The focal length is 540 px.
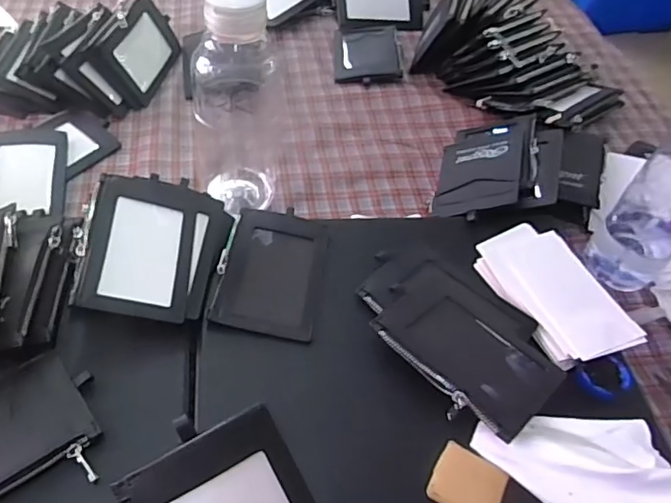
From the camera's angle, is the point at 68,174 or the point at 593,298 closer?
the point at 593,298

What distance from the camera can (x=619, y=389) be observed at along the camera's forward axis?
381mm

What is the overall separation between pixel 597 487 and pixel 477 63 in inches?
16.58

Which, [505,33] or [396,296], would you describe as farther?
[505,33]

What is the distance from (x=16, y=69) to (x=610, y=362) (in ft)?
1.87

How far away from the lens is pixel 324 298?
0.40 m

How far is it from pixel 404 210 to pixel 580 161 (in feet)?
0.54

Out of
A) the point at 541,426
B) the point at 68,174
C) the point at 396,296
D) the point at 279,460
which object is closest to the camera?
the point at 279,460

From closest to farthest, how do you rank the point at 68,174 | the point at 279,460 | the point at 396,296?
the point at 279,460, the point at 396,296, the point at 68,174

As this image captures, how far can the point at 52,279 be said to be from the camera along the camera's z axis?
358mm

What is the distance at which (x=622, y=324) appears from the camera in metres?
0.40

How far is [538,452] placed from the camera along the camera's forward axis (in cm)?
33.7

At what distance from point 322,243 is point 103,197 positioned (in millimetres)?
168

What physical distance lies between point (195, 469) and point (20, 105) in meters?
0.45

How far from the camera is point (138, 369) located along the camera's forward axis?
0.35 metres

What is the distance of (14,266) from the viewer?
35.0 centimetres

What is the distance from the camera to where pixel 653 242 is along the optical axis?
1.543 feet

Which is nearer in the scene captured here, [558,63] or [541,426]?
[541,426]

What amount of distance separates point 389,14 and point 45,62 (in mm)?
405

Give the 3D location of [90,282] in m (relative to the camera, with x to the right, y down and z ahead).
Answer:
(-0.162, 0.021, 0.338)

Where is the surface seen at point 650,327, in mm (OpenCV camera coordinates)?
(242, 61, 457)

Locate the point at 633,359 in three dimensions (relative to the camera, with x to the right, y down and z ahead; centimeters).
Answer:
(22.1, 8.3, 44.0)

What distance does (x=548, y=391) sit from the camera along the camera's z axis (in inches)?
14.14
